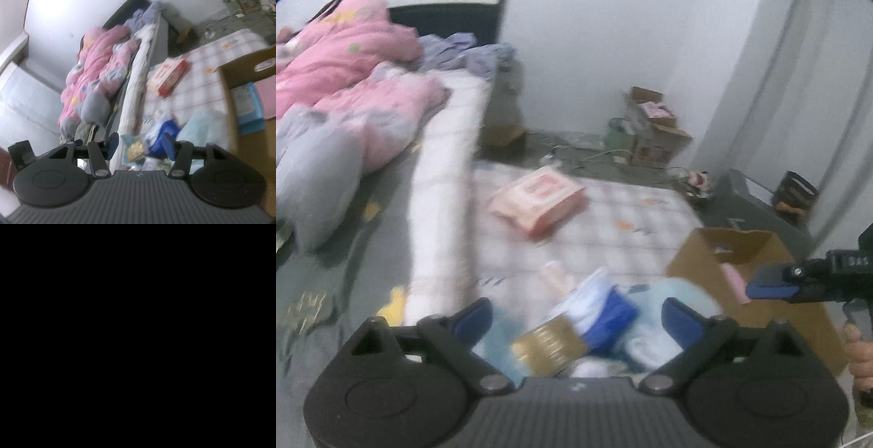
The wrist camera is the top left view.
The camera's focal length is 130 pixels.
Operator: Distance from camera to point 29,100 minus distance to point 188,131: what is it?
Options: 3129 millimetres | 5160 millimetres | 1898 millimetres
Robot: 1898 millimetres
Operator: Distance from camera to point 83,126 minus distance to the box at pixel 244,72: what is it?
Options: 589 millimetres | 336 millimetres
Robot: 589 millimetres
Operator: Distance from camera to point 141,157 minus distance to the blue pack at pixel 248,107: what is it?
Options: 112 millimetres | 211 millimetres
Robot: 112 millimetres
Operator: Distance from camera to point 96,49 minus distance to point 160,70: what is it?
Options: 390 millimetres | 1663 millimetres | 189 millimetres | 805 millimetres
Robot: 805 millimetres
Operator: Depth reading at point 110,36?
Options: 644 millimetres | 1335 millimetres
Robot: 1335 millimetres
